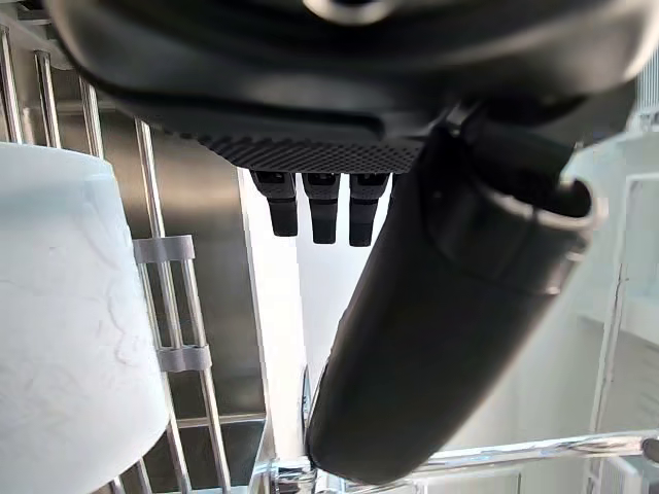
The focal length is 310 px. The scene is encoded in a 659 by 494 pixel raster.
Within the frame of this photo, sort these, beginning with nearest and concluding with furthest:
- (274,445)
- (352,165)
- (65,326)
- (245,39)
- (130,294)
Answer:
(245,39)
(352,165)
(65,326)
(130,294)
(274,445)

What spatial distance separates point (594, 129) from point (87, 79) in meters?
0.075

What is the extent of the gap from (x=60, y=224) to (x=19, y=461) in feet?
0.244

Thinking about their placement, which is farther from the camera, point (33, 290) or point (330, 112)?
point (33, 290)

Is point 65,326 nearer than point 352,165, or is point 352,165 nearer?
point 352,165

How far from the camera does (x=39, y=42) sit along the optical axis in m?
0.140

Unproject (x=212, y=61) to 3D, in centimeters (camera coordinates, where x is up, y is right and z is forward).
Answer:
(2.5, -1.7, 3.8)

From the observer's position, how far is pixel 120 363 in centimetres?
11.8

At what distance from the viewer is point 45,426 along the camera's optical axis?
0.095m

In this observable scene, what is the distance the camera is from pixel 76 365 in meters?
0.103

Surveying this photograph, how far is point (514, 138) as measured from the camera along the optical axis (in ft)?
0.146

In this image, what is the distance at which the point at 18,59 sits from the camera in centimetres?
14.9

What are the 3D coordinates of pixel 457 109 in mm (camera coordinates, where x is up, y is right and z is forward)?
(22, 16, 45)

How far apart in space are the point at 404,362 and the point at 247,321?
330mm

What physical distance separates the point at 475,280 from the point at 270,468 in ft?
1.410

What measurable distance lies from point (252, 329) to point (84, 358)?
0.260m

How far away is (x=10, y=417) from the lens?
88 millimetres

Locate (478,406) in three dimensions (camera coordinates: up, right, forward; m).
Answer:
(-0.029, 0.027, 0.061)

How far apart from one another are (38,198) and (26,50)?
12.1 cm

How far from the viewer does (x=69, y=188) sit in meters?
0.102

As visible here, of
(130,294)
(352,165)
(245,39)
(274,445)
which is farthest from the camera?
(274,445)

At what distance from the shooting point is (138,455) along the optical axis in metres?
0.123
